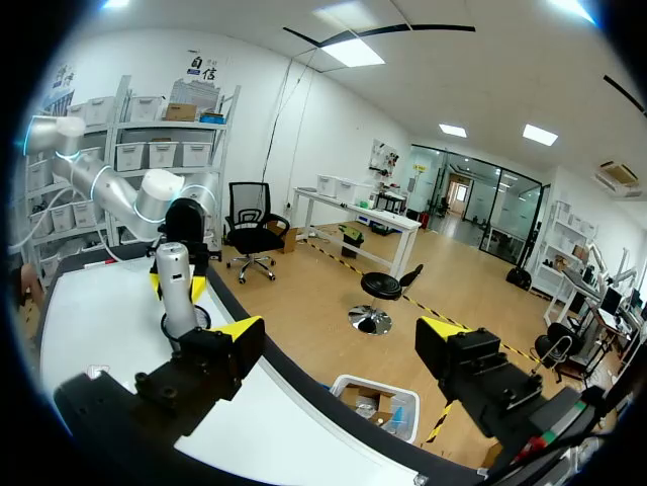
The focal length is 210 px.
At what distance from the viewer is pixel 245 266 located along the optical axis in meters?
1.92

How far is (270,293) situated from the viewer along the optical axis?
180.5 centimetres

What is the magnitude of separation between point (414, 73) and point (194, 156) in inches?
117.76

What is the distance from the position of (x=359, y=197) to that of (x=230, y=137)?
174.9 cm

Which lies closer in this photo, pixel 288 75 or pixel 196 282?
pixel 196 282

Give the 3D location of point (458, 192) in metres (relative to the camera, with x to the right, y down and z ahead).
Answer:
(3.494, -1.438, 5.255)

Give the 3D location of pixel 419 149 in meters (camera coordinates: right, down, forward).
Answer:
(2.431, -2.751, 5.488)

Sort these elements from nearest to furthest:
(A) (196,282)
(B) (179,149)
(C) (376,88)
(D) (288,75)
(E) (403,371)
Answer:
(A) (196,282) < (E) (403,371) < (B) (179,149) < (D) (288,75) < (C) (376,88)

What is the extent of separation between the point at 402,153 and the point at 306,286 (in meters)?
4.92

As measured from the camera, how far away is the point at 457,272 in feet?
10.03

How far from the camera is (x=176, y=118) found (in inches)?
48.84

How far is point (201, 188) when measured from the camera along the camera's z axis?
14.87 inches

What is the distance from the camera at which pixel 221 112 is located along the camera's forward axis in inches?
76.66

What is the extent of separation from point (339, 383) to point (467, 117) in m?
4.54

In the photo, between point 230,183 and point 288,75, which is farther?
point 288,75

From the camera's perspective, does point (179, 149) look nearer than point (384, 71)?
Yes

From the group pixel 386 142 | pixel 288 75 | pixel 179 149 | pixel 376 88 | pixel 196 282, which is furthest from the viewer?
pixel 386 142

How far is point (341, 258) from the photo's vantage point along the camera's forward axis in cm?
280.9

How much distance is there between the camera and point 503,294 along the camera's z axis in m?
2.55

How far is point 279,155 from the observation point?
277.3 centimetres

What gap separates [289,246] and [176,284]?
2.42 m

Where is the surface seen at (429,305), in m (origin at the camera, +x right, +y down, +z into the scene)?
(0.992, 0.660, 2.054)

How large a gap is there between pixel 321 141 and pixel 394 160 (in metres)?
2.65
